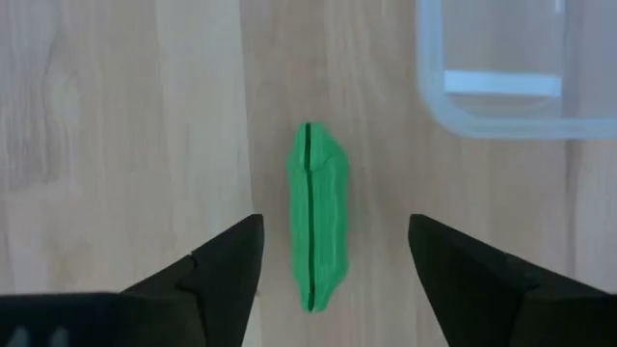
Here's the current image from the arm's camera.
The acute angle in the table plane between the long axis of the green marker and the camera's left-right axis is 90°.
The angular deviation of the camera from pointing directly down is 2°.
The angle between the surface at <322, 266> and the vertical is 85°.
